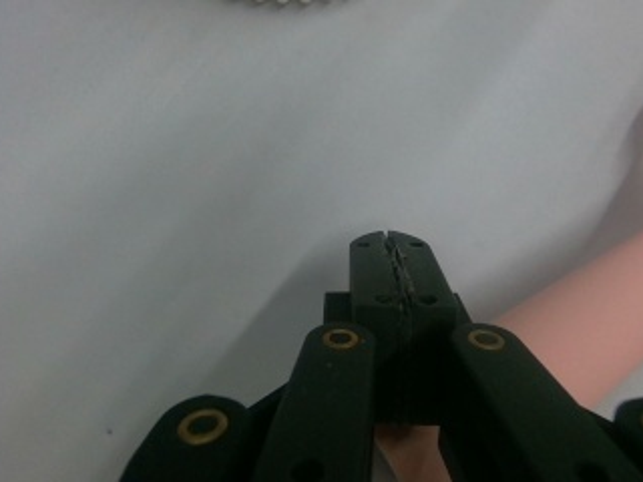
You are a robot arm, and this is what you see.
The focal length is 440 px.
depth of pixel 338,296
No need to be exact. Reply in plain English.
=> The distance from the camera to pixel 338,296 comes out to 9 centimeters.
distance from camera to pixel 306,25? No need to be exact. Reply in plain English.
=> Relative to the camera, pixel 306,25 sits at a depth of 14 centimeters.
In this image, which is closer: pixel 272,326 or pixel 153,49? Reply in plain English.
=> Of pixel 272,326 and pixel 153,49, the shallower in depth is pixel 272,326.
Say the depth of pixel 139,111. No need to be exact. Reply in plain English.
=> The picture puts pixel 139,111 at a depth of 13 centimeters.
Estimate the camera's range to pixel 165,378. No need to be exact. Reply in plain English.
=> Relative to the camera, pixel 165,378 sits at a depth of 11 centimeters.
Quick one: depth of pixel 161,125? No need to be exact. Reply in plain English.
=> The range from the camera to pixel 161,125 is 13 centimeters.
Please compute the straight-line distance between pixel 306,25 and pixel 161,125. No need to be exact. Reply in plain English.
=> In the real scene, pixel 306,25 and pixel 161,125 are separated by 6 centimeters, point to point.
